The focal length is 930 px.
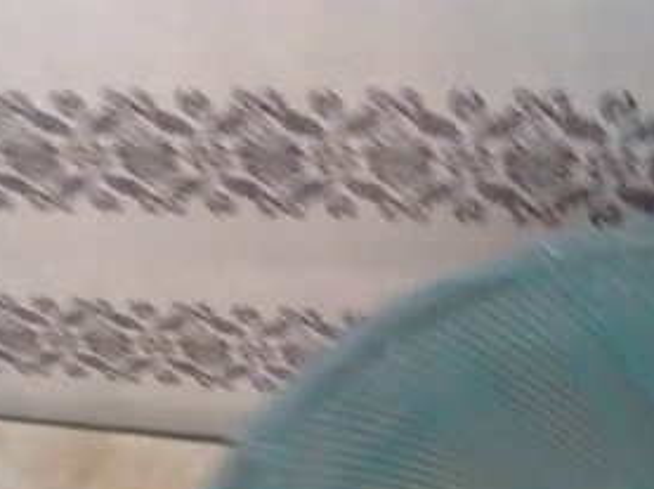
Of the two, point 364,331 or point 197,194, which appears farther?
point 197,194

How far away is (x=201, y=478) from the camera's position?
541mm

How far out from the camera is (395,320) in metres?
0.234

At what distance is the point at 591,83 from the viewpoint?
1.221ft

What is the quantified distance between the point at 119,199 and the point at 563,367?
27.1 centimetres

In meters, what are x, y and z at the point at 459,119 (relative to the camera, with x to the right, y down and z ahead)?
(0.055, -0.051, 0.396)

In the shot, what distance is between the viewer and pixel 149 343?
532mm

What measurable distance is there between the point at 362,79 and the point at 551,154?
8.6 cm

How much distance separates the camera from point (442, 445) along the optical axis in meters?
0.259

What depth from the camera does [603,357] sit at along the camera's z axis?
0.256 metres

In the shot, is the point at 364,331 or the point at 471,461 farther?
the point at 471,461

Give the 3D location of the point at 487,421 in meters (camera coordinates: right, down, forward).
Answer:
(0.045, 0.050, 0.259)

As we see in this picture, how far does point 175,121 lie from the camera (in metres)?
0.422

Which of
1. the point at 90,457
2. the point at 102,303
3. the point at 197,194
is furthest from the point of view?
the point at 90,457

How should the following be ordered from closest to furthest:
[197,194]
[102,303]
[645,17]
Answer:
[645,17], [197,194], [102,303]

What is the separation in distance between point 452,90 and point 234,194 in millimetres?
118

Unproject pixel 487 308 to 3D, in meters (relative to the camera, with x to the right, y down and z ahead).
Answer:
(0.041, 0.017, 0.240)

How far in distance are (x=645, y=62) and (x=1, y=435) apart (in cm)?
44.0

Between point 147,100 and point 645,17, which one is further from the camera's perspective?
point 147,100

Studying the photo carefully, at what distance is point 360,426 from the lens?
24.1 centimetres

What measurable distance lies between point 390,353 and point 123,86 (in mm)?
228

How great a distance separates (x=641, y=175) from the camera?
15.61 inches

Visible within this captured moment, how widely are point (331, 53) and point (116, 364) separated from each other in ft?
0.843
